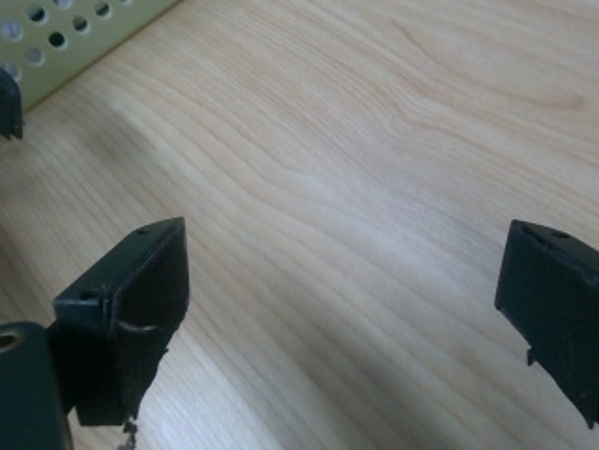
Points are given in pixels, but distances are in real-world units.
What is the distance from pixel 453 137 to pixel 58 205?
0.18 meters

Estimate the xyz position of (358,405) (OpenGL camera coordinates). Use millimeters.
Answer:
(18, -56, -125)

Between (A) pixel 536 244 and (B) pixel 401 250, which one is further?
(B) pixel 401 250

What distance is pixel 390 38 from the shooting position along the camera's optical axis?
201mm

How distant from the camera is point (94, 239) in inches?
7.00

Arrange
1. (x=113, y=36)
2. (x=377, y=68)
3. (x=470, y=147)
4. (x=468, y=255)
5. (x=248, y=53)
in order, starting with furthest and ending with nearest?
(x=113, y=36), (x=248, y=53), (x=377, y=68), (x=470, y=147), (x=468, y=255)

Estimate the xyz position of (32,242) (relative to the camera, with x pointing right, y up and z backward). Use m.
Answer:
(-0.121, -0.008, -0.184)

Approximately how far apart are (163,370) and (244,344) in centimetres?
3.0

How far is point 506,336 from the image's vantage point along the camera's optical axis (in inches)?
4.94

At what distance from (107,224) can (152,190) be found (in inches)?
0.96

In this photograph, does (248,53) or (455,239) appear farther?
(248,53)

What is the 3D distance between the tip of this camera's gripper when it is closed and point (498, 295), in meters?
0.04

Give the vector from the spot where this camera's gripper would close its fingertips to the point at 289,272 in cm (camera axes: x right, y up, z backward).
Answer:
(-1.3, -1.1, -3.9)

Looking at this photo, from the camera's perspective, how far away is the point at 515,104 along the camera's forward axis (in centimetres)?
16.7

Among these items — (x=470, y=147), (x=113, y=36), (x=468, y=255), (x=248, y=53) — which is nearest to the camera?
(x=468, y=255)

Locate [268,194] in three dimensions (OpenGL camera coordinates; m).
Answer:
(-0.013, 0.013, -0.171)

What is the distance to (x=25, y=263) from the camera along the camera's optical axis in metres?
0.18

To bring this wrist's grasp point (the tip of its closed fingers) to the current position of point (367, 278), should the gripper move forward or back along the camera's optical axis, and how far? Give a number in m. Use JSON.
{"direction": "forward", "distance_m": 0.032}

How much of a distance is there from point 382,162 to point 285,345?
0.270 feet

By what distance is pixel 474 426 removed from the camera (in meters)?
0.12

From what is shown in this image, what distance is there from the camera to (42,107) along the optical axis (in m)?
0.23

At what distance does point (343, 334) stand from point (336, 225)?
0.04 meters

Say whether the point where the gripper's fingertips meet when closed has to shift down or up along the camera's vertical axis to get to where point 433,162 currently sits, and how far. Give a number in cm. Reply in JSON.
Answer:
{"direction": "up", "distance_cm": 3.1}

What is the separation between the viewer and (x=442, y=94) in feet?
0.58

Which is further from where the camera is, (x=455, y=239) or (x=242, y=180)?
(x=242, y=180)

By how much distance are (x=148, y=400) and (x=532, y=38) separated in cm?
21.8

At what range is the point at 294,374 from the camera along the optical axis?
134 millimetres
